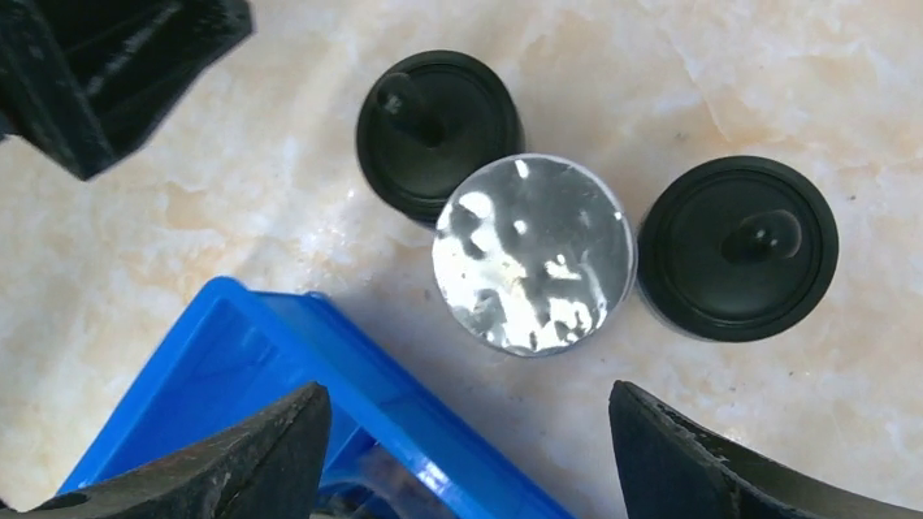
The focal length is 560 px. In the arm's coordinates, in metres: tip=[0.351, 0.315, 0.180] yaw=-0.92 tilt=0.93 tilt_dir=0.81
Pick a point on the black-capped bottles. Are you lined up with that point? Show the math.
Black-capped bottles: pixel (736, 247)
Spot straight below the gripper: (531, 366)
Offset right in the picture ≈ 0.074 m
Offset up in the picture ≈ 0.042 m
Picture right, in the arm's axes = (cos(yaw), sin(yaw)) = (cos(-0.92), sin(-0.92)) = (0.606, -0.796)
Picture up, in the arm's axes = (-sin(yaw), cos(yaw)) = (0.796, 0.606)
Move = offset right × picture right + offset up × picture up = 0.074 × (0.606, -0.796) + 0.042 × (0.796, 0.606) = (0.078, -0.033) m
New position = tip + move = (0.351, 0.315) + (0.078, -0.033) = (0.429, 0.282) m
Distance to move = √(0.078² + (-0.033)²) = 0.085 m
Lined up (within 0.02 m)? 0.085 ≥ 0.02, so no
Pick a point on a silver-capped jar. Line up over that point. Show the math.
Silver-capped jar: pixel (532, 252)
Spot straight below the gripper: (531, 366)
Offset right in the picture ≈ 0.015 m
Offset up in the picture ≈ 0.038 m
Picture right, in the arm's axes = (cos(yaw), sin(yaw)) = (cos(-0.92), sin(-0.92)) = (0.606, -0.796)
Picture up, in the arm's axes = (-sin(yaw), cos(yaw)) = (0.796, 0.606)
Move = offset right × picture right + offset up × picture up = 0.015 × (0.606, -0.796) + 0.038 × (0.796, 0.606) = (0.039, 0.011) m
New position = tip + move = (0.351, 0.315) + (0.039, 0.011) = (0.390, 0.326) m
Distance to move = √(0.039² + 0.011²) = 0.041 m
Lined up before the move (within 0.02 m)? 0.041 ≥ 0.02, so no
